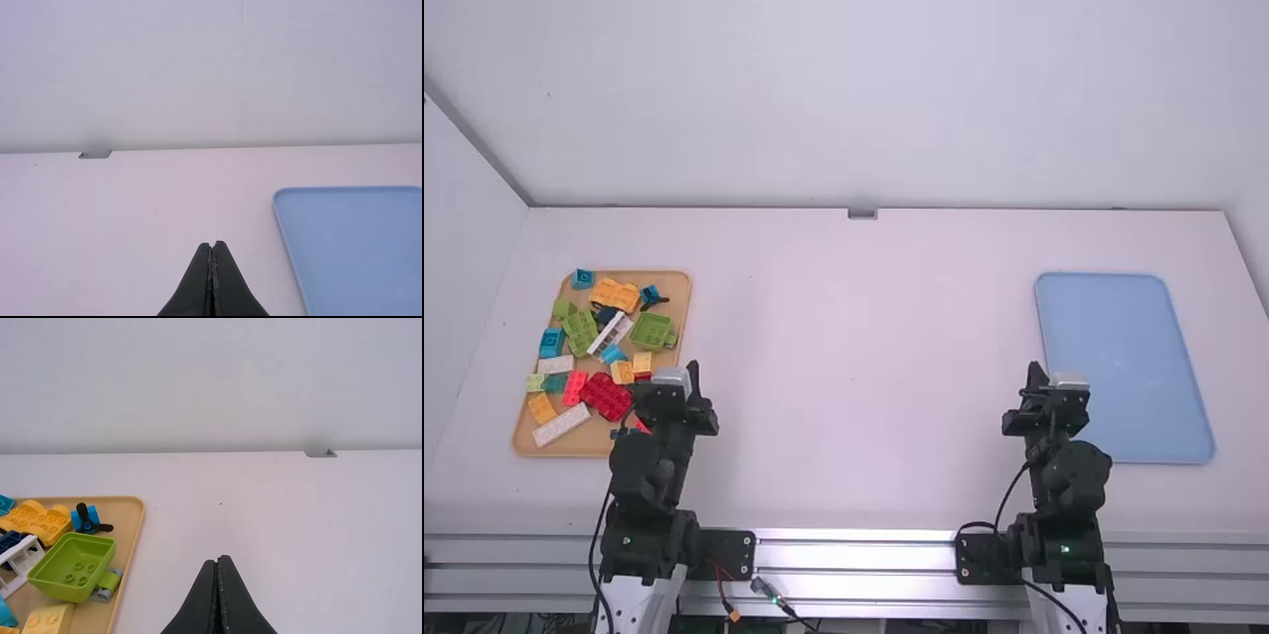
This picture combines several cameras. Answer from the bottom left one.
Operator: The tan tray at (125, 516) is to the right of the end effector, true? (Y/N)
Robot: N.
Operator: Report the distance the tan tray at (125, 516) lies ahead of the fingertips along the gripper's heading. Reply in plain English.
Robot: Roughly 25.2 cm.
